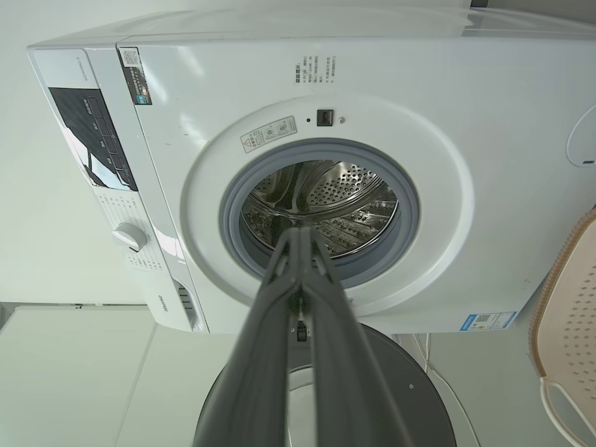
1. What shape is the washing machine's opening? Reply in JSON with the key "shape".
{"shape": "round"}
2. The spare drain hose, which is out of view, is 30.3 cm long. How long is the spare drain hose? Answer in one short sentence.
The spare drain hose is 30.3 cm long.
3. Going by depth from the camera, is the point at [81, 110] the nearer one relative to the door at [397, 384]? Answer yes or no.
Yes
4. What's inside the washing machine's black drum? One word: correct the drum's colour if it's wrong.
Silver
5. whats closer to the camera the point at [462, 243] or the point at [38, 217]
The point at [462, 243]
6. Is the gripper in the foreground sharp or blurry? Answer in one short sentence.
The gripper in the foreground looks blurry.
